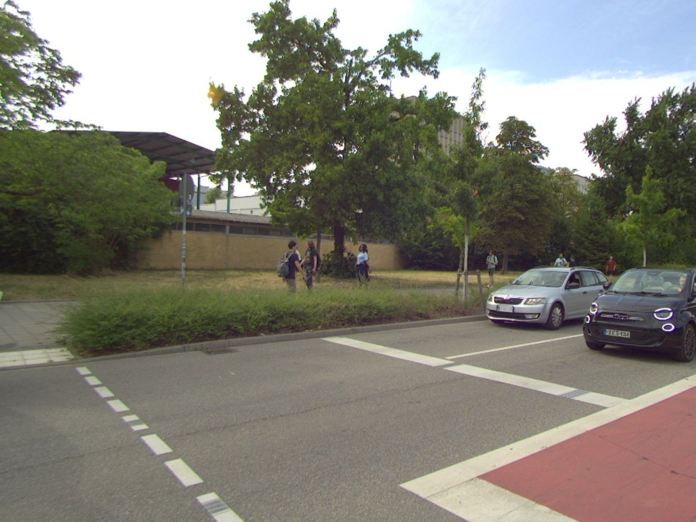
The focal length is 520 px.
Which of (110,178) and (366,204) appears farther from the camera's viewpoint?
(366,204)

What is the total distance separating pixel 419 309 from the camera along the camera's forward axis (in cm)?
1281

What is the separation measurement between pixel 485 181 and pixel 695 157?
149ft

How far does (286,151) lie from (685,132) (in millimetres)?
45641

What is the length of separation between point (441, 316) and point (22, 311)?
9214 millimetres

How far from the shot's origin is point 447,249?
140ft

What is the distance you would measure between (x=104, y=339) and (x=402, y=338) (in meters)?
5.02

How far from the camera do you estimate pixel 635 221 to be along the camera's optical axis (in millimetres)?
23060

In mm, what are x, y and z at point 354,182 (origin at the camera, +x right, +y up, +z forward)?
(266, 2855, 19550)

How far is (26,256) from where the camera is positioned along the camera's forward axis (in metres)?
24.0

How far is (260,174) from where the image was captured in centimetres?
2330

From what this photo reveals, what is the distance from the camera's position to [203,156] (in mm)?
49498

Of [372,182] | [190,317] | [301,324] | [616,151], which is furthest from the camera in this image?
[616,151]

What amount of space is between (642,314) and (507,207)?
2728cm

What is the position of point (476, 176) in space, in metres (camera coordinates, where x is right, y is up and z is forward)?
(3.53, 2.22, 13.98)

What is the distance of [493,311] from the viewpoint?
1239 centimetres

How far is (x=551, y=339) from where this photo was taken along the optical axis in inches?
388

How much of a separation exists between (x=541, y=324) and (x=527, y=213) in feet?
80.1

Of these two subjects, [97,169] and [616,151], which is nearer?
[97,169]

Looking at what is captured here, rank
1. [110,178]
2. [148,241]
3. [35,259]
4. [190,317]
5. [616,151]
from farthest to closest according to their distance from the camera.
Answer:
[616,151]
[148,241]
[35,259]
[110,178]
[190,317]

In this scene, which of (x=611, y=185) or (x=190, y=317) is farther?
(x=611, y=185)

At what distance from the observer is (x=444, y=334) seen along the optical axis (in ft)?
34.3

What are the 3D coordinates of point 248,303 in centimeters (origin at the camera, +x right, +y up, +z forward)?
(-185, -77, 987)
